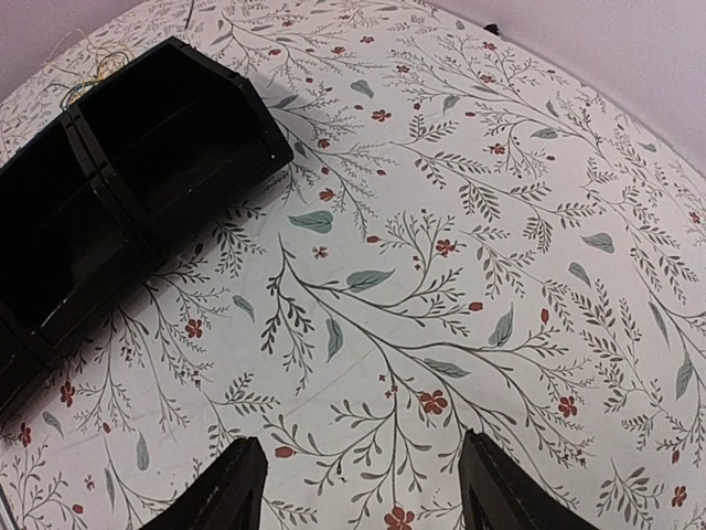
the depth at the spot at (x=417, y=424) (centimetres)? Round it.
21 cm
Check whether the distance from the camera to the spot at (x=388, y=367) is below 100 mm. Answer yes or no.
no
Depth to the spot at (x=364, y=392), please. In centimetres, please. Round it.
22 cm
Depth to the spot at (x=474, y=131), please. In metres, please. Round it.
0.31 m
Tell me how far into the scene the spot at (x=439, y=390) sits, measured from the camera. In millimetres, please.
215 mm
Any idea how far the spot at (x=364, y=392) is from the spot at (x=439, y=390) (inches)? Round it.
2 in
